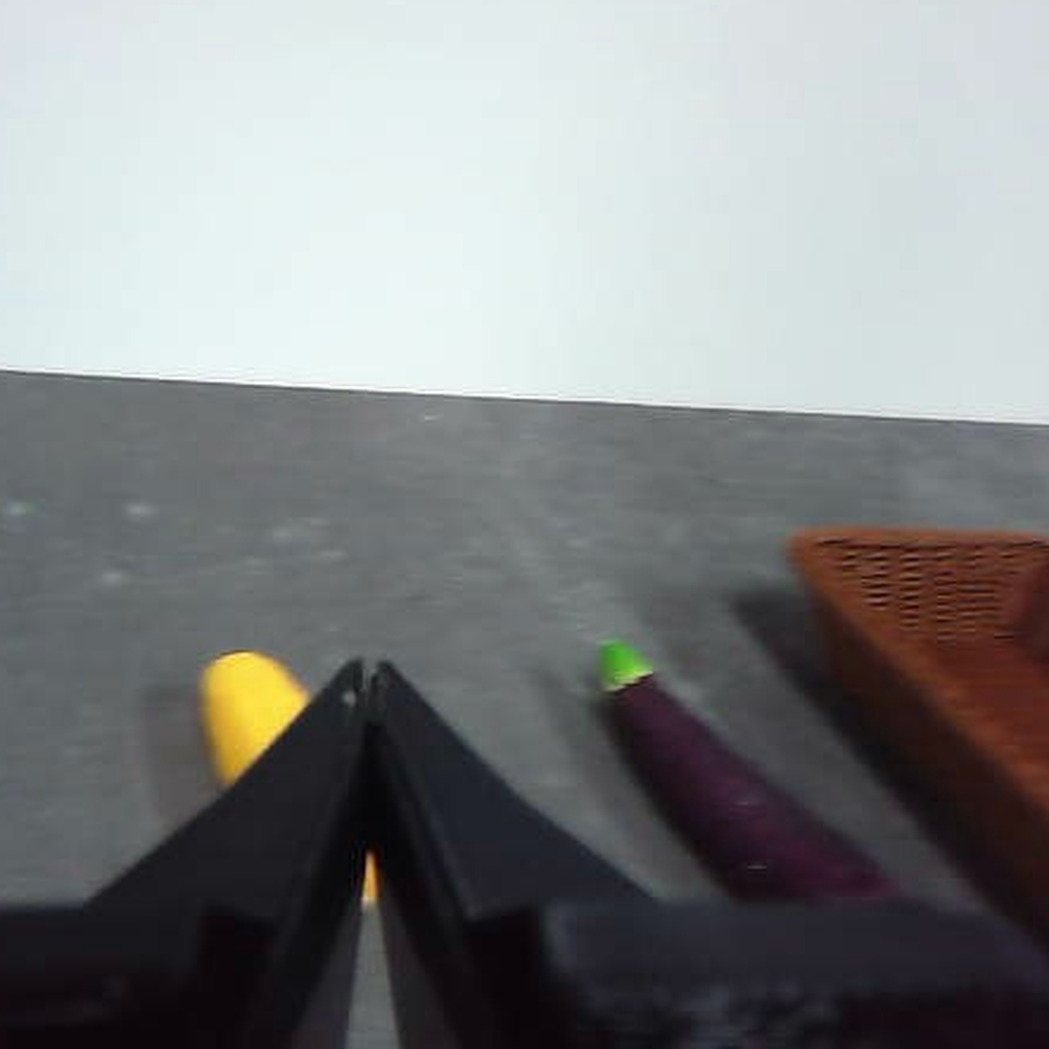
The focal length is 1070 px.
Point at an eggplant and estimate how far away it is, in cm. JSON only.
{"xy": [727, 786], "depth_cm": 42.1}
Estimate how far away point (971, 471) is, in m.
0.858
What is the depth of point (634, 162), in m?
0.761
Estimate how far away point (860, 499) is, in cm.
77.1
